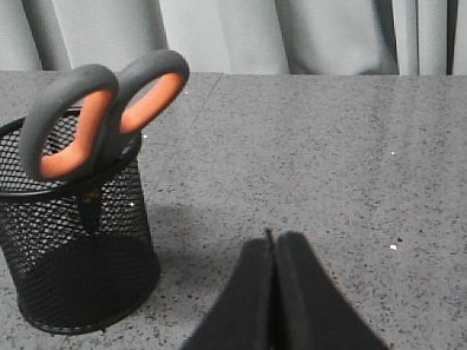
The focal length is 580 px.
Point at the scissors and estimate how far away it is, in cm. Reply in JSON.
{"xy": [109, 126], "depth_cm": 25.7}
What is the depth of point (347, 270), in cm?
34.5
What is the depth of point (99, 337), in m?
0.313
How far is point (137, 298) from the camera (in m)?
0.329
